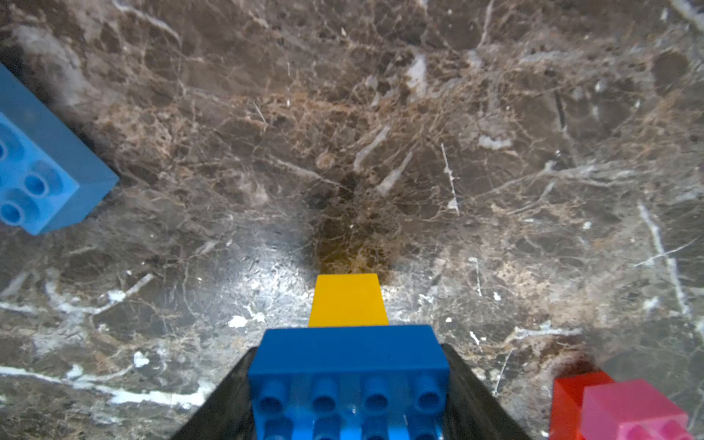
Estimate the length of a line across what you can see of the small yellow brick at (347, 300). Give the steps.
Real span ≈ 3.2 cm
Endpoints: (313, 301), (383, 299)
Span in the image = sqrt((383 - 313)^2 + (301 - 299)^2) = 70 px
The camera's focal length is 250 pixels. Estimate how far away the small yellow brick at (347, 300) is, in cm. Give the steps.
Distance = focal length * real span / span in the image = 250 * 3.2 / 70 = 11.4 cm
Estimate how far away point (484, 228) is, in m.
0.128
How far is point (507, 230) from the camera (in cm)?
12.9
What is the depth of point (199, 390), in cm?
15.0
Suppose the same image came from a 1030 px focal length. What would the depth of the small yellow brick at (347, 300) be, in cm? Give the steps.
Distance = focal length * real span / span in the image = 1030 * 3.2 / 70 = 47.1 cm
